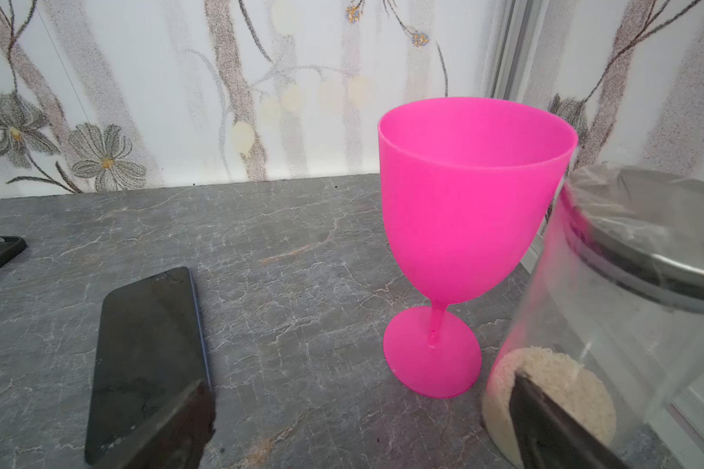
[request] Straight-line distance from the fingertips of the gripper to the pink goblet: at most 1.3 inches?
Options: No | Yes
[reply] No
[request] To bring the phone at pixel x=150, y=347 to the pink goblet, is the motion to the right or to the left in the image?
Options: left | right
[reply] right
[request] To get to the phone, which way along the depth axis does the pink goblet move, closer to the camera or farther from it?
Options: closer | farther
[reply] farther
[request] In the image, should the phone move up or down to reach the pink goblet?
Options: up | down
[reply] up
